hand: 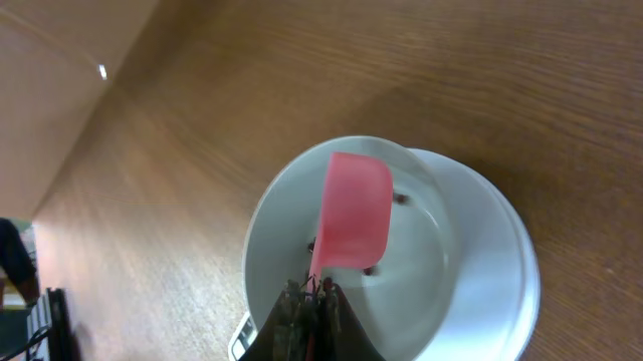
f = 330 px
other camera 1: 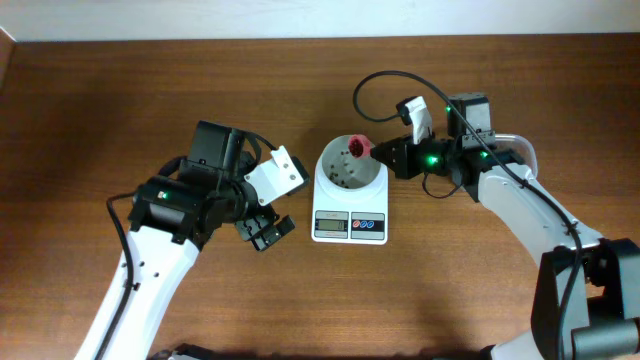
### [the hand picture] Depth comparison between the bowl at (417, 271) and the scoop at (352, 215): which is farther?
The bowl, it's more distant.

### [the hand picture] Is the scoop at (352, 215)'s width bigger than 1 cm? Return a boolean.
true

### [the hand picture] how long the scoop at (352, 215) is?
It comes to about 3.9 cm.

